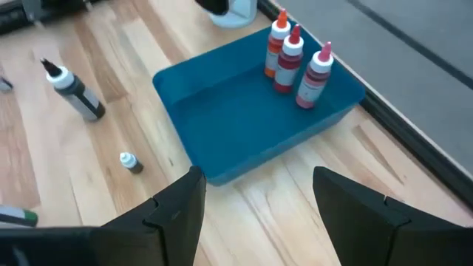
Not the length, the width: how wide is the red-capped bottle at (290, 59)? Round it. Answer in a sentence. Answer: The real-world width of the red-capped bottle at (290, 59) is close to 3 cm.
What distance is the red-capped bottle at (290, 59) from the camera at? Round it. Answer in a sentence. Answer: The distance from the camera to the red-capped bottle at (290, 59) comes out to 34 cm.
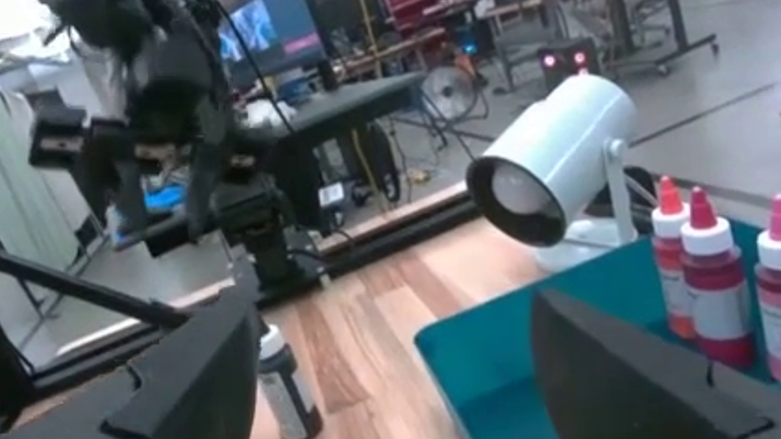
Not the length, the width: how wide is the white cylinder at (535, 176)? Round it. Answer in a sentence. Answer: The real-world width of the white cylinder at (535, 176) is close to 10 cm.
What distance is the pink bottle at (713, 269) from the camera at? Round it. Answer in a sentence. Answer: The distance from the camera to the pink bottle at (713, 269) comes out to 37 cm.
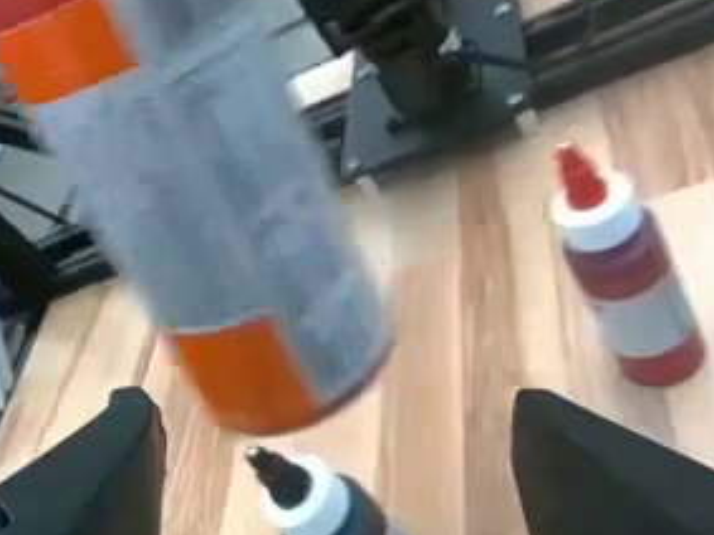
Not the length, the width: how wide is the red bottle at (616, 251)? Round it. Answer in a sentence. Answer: The real-world width of the red bottle at (616, 251) is close to 3 cm.
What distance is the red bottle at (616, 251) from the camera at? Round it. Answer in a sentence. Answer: The distance from the camera to the red bottle at (616, 251) comes out to 29 cm.
